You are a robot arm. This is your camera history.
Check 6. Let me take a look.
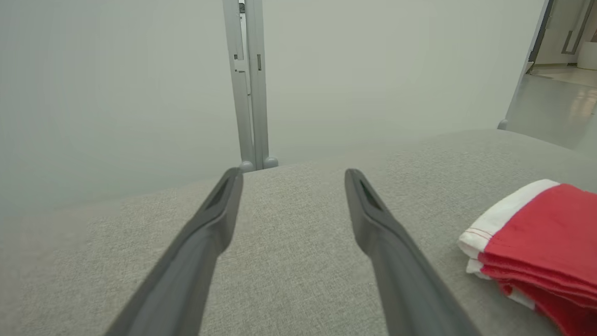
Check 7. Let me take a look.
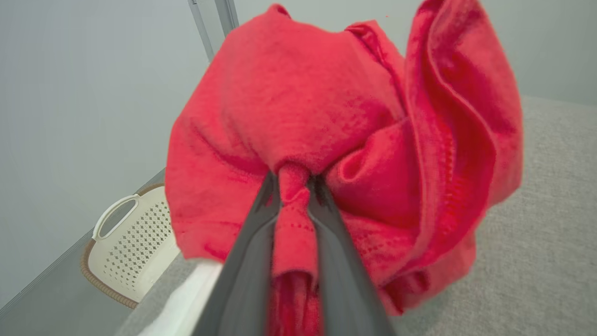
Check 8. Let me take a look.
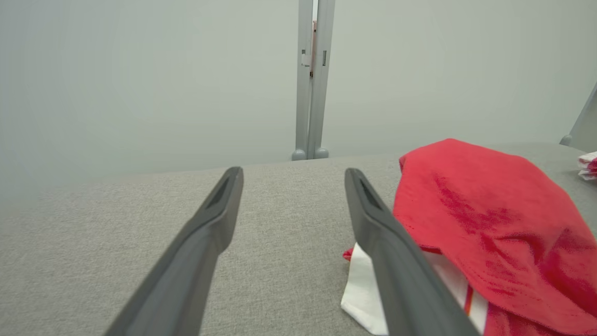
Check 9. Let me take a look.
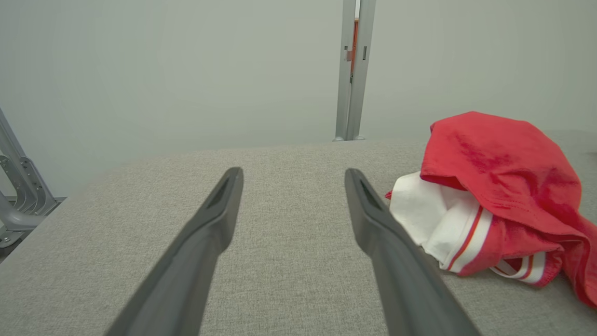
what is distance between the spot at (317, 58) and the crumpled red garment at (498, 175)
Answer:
~546 mm
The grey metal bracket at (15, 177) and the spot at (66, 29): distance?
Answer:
~543 mm
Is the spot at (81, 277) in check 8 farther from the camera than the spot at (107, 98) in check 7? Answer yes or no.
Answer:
no
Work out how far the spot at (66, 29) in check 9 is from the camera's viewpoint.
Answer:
~566 mm
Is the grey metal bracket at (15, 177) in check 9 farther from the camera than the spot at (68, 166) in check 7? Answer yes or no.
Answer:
yes
